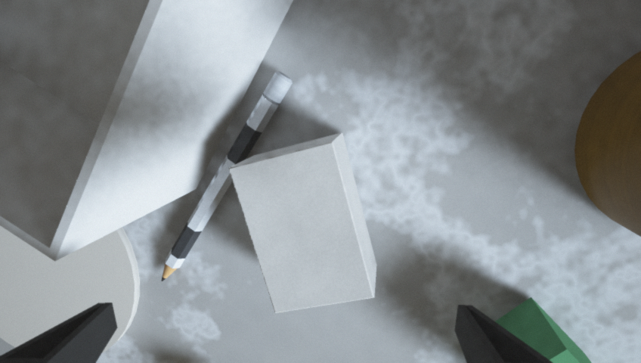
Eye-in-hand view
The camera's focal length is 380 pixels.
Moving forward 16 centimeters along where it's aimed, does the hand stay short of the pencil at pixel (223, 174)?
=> no
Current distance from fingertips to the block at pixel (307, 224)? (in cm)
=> 4.6
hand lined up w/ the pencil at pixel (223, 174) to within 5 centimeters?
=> yes
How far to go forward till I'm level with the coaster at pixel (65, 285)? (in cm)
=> 8.4
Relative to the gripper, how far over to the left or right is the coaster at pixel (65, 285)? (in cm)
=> 11.8 to the left
